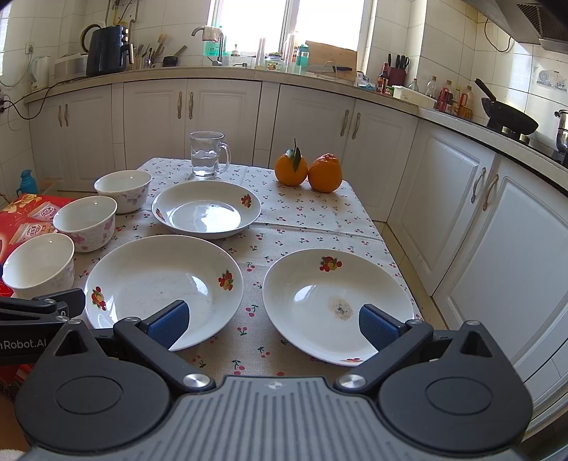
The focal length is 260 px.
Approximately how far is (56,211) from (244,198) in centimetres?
43.7

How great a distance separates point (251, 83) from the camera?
110.6 cm

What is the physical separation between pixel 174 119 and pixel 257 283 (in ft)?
3.961

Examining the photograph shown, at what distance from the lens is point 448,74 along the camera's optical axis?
3.812 feet

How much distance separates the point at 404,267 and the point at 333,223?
973mm

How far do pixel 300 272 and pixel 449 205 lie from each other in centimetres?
93.6

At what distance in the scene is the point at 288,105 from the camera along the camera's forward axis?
1.171 meters

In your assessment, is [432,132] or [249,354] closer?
[249,354]

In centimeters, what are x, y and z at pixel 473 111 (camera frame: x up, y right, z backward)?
(84.4, 127.2, -118.5)

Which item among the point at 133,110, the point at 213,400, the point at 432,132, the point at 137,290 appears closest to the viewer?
the point at 213,400

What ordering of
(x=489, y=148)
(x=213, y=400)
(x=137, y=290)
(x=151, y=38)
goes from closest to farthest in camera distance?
(x=213, y=400) → (x=137, y=290) → (x=489, y=148) → (x=151, y=38)

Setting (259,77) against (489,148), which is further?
(259,77)

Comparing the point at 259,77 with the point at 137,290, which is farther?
the point at 259,77

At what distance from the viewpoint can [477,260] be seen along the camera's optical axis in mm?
755

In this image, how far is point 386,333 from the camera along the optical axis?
101 millimetres

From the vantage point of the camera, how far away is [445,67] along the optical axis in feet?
3.742

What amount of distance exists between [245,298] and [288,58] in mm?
1633

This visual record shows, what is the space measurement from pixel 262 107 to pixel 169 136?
0.509 metres

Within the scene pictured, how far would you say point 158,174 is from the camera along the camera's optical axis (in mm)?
579

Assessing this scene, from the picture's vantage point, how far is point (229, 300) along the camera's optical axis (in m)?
0.278

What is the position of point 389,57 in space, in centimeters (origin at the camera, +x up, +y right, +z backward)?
(121.8, 75.2, -130.5)

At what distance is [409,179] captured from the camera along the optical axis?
4.194 feet

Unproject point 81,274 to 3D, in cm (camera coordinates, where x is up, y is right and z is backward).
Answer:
(-4.2, -26.2, -28.8)
